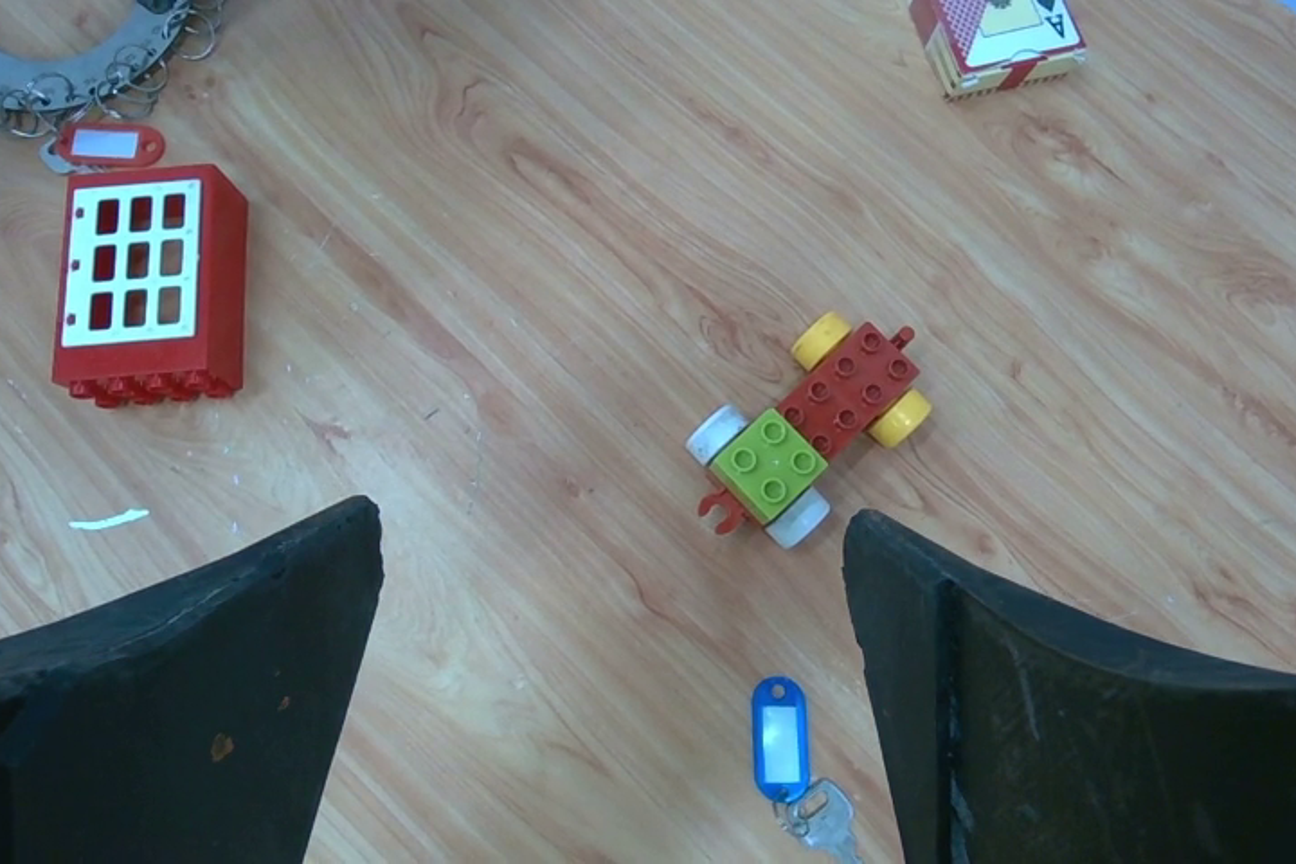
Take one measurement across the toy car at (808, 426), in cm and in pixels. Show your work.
Actual size: about 11.3 cm
Edge pixels: (722, 511), (909, 328)
Size in the image = sqrt((909 - 722)^2 + (511 - 328)^2) = 262 px
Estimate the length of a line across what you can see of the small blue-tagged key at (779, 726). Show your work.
Actual size: about 4.8 cm
Edge pixels: (777, 677), (784, 801)
Size in the image = sqrt((784 - 777)^2 + (801 - 677)^2) = 124 px
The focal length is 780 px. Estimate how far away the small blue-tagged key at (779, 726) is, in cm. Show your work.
Depth = focal length * actual size / size in the image = 780 * 4.8 / 124 = 30.2 cm
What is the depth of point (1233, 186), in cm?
38.1
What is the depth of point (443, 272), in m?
0.363
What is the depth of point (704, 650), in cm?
32.6
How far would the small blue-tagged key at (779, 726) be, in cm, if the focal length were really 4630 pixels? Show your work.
Depth = focal length * actual size / size in the image = 4630 * 4.8 / 124 = 179.2 cm
